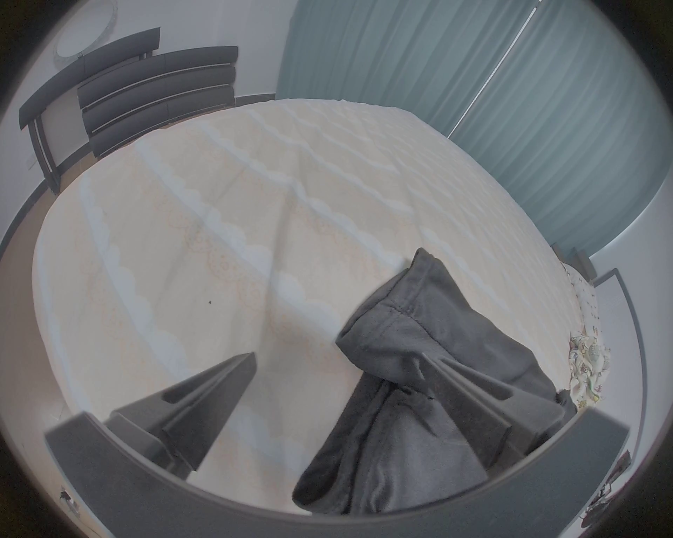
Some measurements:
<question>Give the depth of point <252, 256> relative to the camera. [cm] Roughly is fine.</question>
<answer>The depth is 11 centimeters.</answer>
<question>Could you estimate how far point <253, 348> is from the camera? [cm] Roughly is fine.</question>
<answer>Around 9 centimeters.</answer>
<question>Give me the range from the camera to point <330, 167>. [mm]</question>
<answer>Looks like 200 millimeters.</answer>
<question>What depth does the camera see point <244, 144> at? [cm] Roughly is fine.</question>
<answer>Point <244, 144> sits about 17 centimeters away.</answer>
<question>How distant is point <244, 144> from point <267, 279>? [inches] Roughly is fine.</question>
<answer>About 7 inches apart.</answer>
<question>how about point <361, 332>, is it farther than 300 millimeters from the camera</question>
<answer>no</answer>
